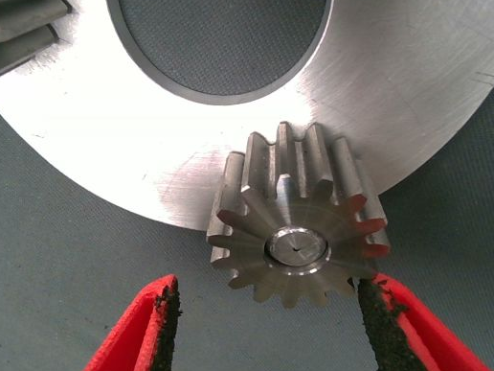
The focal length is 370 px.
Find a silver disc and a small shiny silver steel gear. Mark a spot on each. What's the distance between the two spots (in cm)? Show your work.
Silver disc: pixel (417, 37), depth ≈ 8.1 cm
Small shiny silver steel gear: pixel (298, 221), depth ≈ 8.0 cm
Gap across the image ≈ 4.9 cm
Depth gap = 8.1 - 8.0 = 0.1 cm
Distance = √(gap across the image² + depth gap²) = √(4.9² + 0.1²) = 4.9 cm
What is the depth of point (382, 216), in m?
0.077
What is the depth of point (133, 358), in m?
0.072
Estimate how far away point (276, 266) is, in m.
0.089
